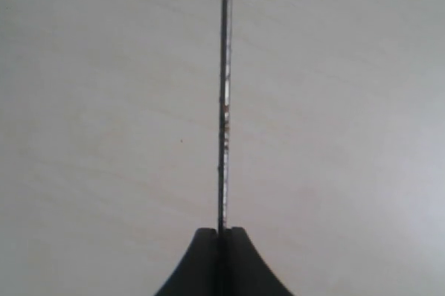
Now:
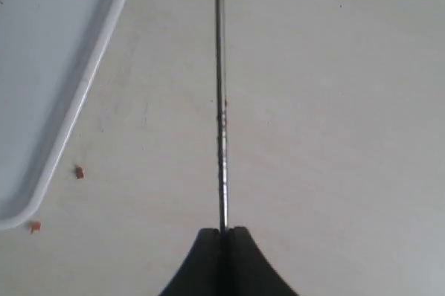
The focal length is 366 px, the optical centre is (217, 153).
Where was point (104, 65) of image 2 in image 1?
out of view
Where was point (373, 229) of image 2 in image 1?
[335, 71]
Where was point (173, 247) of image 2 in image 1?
[107, 99]
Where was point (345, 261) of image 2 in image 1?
[301, 108]
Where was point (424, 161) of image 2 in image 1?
out of view
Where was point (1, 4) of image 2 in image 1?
out of view
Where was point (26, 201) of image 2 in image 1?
out of view
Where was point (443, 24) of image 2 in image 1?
out of view
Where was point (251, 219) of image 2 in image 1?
[197, 64]
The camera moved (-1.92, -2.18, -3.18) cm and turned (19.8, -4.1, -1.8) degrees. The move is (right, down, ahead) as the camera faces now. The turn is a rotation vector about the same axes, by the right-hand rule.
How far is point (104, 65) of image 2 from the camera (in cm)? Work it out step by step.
Same point in image 1: out of view, so can't triangulate
Depth by eye ≈ 25.1 cm
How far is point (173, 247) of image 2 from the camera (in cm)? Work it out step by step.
Same point in image 1: (107, 99)
Lens distortion: small
Without the rotation = (107, 99) rotated by (-19.8, 4.1, 1.8) degrees = (134, 224)
Parallax in x = 134 - 173 = -39 px
Pixels from centre = 134 - 217 = -83 px
Depth = (focal length · move right - pixels from centre · move ahead) / parallax = (366 · (-1.92) - (-83) · (-3.18)) / (-39) = (-702.72 - 263.94) / (-39) = -966.66 / (-39) = 24.8 cm
